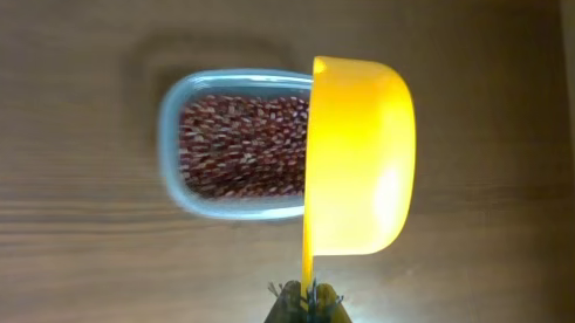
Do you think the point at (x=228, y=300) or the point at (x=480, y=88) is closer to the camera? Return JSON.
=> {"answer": "point at (x=228, y=300)"}
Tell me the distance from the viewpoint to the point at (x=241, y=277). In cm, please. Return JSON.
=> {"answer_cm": 37.4}
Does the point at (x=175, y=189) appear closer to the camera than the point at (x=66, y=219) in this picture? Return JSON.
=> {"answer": true}
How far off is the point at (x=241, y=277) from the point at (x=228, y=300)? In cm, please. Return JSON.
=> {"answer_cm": 2.4}
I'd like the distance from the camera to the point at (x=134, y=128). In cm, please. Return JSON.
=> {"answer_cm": 36.1}
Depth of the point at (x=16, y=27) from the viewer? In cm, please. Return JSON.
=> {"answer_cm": 34.3}
